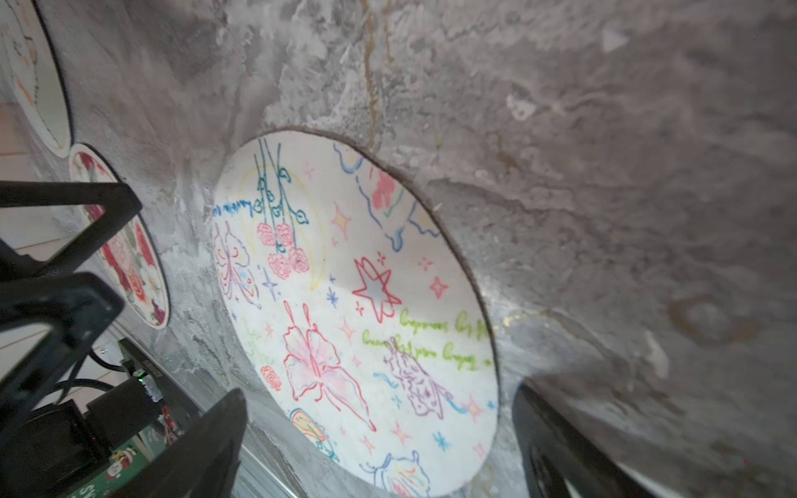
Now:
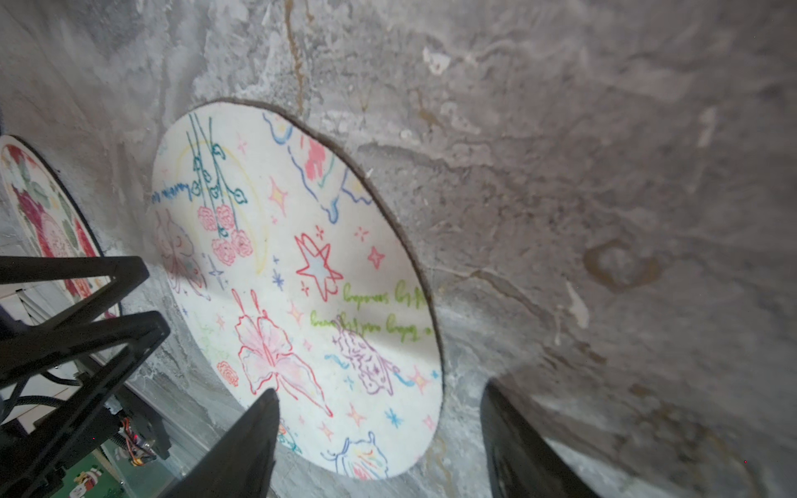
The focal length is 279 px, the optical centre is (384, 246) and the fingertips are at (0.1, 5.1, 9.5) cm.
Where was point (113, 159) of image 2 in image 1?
[178, 173]
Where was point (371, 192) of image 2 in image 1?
[438, 225]
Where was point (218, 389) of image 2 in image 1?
[259, 391]
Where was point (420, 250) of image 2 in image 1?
[485, 284]
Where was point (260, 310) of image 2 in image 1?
[311, 323]
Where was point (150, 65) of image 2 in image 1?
[224, 92]
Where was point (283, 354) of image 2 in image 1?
[330, 366]
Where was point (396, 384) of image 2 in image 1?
[447, 409]
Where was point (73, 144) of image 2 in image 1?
[141, 156]
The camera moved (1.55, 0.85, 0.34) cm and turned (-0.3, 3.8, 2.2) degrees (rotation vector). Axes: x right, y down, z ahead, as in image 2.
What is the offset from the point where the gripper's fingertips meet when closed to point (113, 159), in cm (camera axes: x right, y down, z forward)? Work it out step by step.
In image 1: (178, 173)
Lens distortion: small
Corrected for the turn = (178, 173) rotated by (0.3, -3.8, -2.2) degrees = (145, 176)
Shift in x = 145 - 113 = 32 px
Pixels from centre = 145 - 384 = -239 px
Depth = (focal length * move right - pixels from centre * move ahead) / shift = (279 * 1.55 - (-239) * 0.34) / 32 = (432.45 - (-81.26)) / 32 = 513.71 / 32 = 16.1 cm
Right of the camera: about -15.7 cm
Down from the camera: about -4.6 cm
From the fingertips = (right, down, depth) - fingertips = (-15.7, -4.6, 16.1) - (0.1, 5.1, 9.5) = (-15.8, -9.7, 6.6) cm
Between the fingers? no
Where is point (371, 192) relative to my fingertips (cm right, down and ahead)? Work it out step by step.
In image 1: (438, 225)
Lens distortion: small
Corrected for the turn = (438, 225) rotated by (0.3, -3.8, -2.2) degrees = (418, 222)
Shift in x = 418 - 371 = 47 px
Pixels from centre = 418 - 384 = 34 px
Depth = (focal length * move right - pixels from centre * move ahead) / shift = (279 * 1.55 - 34 * 0.34) / 47 = (432.45 - 11.56) / 47 = 420.89 / 47 = 9.0 cm
Right of the camera = (x - centre x) * depth / focal length = (371 - 384) * 9.0 / 279 = -0.4 cm
Down from the camera = (y - centre y) * depth / focal length = (192 - 246) * 9.0 / 279 = -1.7 cm
From the fingertips = (right, down, depth) - fingertips = (-0.4, -1.7, 9.0) - (0.1, 5.1, 9.5) = (-0.5, -6.8, -0.5) cm
Between the fingers? no
